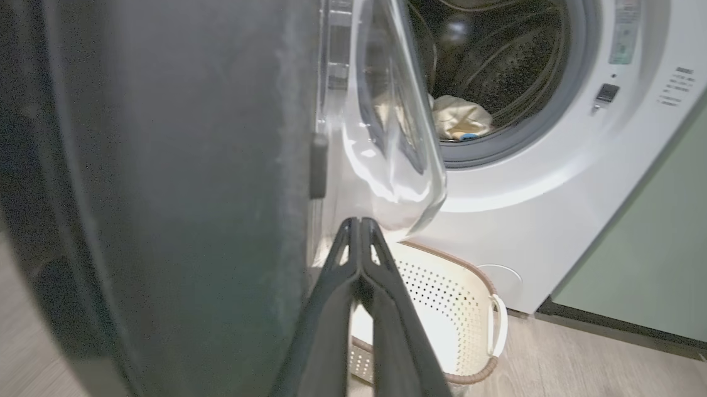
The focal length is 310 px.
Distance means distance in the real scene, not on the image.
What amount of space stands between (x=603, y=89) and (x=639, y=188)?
158mm

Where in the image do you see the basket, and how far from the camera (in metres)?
(456, 288), 0.580 metres

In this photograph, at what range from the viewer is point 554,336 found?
625 mm

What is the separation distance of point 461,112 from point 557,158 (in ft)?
0.540

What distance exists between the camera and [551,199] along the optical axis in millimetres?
461

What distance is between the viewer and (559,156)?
434 mm

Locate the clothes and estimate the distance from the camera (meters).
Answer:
[460,116], 0.521 meters

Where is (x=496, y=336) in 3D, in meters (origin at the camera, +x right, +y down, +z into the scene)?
(0.215, 0.209, 0.466)

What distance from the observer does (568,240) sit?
49.7 cm

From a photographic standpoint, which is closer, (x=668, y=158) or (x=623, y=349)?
(x=668, y=158)

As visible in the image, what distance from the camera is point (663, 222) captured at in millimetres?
431

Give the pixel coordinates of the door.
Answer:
(149, 182)

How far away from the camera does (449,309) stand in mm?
607

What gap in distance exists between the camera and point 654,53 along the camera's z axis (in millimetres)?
321

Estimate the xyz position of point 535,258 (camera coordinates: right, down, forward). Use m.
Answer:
(0.323, 0.108, 0.539)

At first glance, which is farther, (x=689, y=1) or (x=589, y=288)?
(x=589, y=288)

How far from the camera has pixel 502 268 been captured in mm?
574

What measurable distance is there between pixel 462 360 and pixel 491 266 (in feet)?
0.568

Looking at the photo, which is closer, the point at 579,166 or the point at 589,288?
the point at 579,166

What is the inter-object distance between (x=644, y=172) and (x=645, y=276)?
0.218 m
